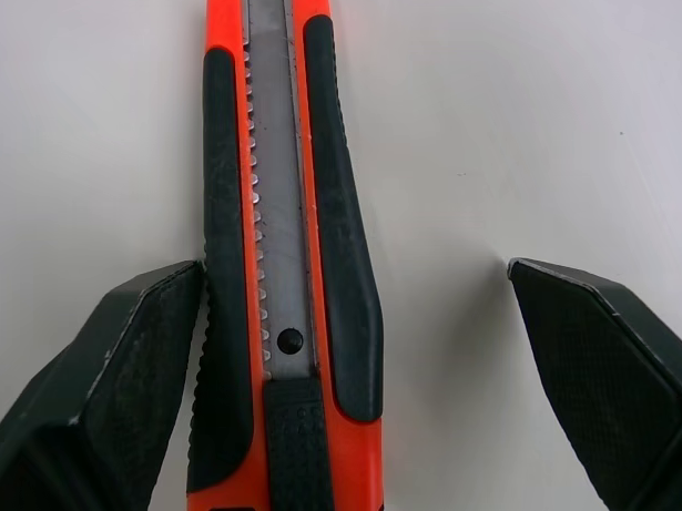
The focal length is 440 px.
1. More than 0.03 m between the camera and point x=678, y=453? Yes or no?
Yes
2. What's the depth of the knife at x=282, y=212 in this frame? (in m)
0.093 m
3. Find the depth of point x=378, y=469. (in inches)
3.1 in
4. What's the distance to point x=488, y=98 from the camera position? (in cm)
10.9 cm
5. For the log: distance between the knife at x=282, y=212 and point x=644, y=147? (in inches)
3.6 in
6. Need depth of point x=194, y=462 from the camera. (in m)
0.079 m
